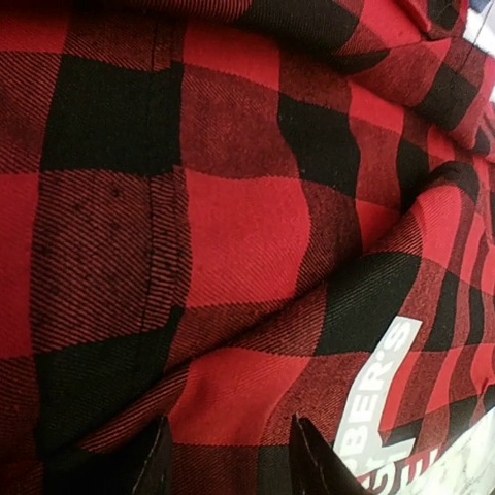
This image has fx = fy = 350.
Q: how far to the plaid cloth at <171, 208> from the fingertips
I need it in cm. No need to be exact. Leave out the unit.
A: 7
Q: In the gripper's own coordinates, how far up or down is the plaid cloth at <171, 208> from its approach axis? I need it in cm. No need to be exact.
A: up by 6
